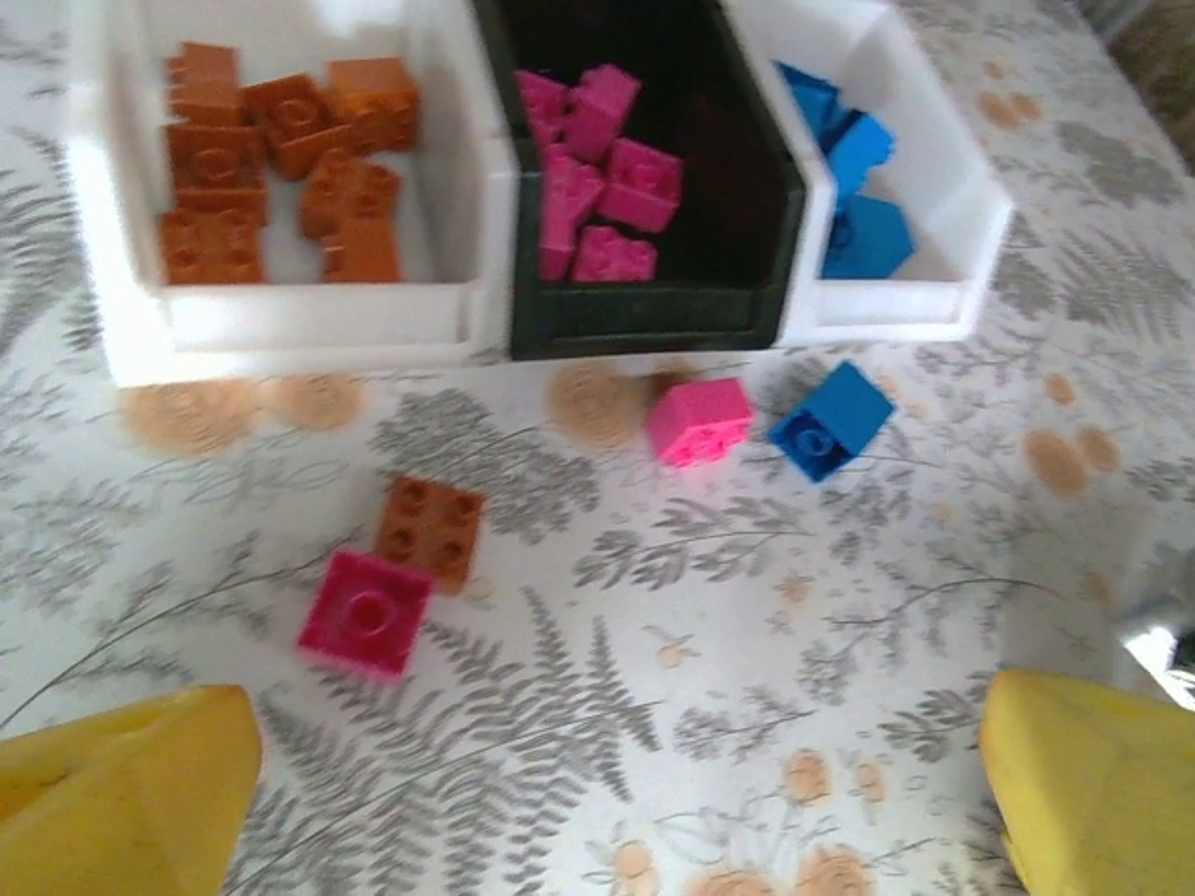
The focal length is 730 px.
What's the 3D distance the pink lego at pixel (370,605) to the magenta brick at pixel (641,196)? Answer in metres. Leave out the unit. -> 0.212
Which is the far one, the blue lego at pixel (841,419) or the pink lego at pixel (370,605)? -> blue lego
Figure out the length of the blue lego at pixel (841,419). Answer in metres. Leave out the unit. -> 0.047
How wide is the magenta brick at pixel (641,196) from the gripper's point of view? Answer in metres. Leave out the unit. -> 0.035
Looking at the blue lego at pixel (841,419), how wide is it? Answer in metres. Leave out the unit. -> 0.031
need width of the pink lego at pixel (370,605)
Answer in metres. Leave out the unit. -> 0.030
